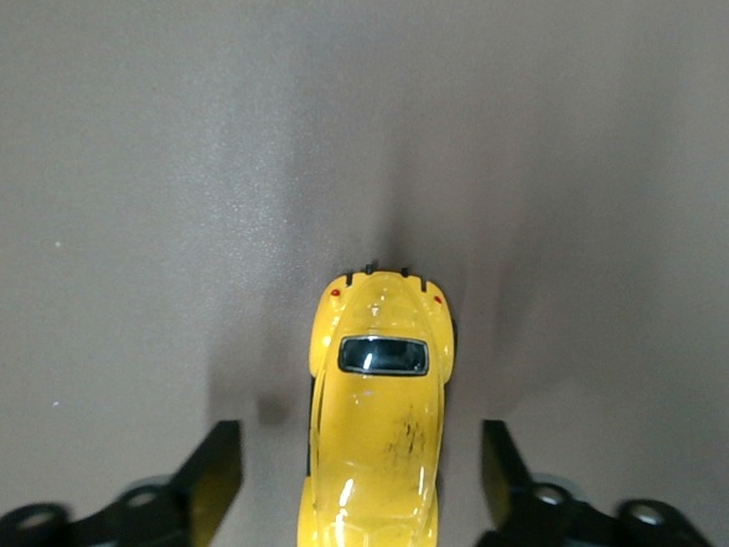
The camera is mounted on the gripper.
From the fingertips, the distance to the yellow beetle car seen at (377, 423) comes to 1.2 inches.
